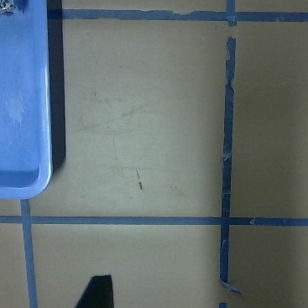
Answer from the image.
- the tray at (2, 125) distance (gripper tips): 37.6 cm
